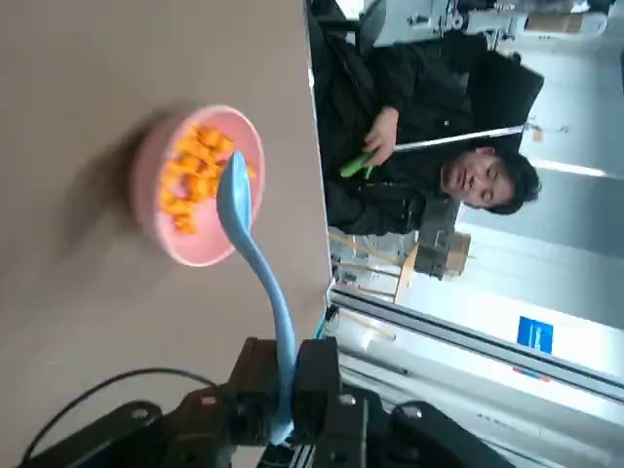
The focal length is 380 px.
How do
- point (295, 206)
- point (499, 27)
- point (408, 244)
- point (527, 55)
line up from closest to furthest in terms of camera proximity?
point (295, 206) → point (499, 27) → point (408, 244) → point (527, 55)

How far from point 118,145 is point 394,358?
3.895m

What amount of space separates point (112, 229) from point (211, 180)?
9.8 centimetres

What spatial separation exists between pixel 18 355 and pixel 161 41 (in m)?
0.252

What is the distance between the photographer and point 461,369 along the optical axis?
11.612 ft

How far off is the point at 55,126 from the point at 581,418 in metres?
4.157

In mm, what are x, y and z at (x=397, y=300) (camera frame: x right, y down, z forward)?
(631, 481, 2891)

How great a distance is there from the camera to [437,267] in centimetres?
305.0

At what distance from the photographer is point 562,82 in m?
6.525

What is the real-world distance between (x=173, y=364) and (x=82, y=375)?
11.9 centimetres

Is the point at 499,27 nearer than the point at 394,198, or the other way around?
the point at 394,198

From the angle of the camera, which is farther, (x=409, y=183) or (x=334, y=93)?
(x=409, y=183)

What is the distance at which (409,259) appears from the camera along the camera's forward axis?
9.112 feet

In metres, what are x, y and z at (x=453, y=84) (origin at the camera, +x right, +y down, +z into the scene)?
(0.417, -0.462, 1.126)

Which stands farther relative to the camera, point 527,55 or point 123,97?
point 527,55

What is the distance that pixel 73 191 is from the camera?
0.855ft

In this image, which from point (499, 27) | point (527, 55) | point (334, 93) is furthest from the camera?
point (527, 55)

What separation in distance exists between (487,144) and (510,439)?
11.479 feet

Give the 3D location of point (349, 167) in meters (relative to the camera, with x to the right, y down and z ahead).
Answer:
(0.097, -0.200, 1.065)

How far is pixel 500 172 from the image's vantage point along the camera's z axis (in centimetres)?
115.5

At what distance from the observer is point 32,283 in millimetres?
251

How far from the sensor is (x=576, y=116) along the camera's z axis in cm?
609.8

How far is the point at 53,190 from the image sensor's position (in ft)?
0.810
